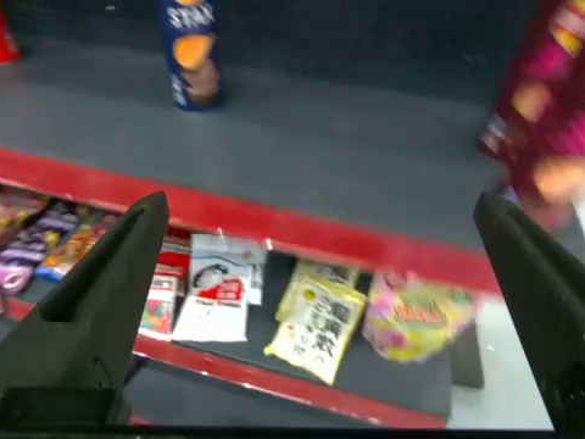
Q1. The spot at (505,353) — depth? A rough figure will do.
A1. roughly 52 in

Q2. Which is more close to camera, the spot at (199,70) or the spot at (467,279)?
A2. the spot at (467,279)

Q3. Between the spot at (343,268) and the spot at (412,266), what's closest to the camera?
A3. the spot at (412,266)

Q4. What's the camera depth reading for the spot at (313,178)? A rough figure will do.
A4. roughly 17 in

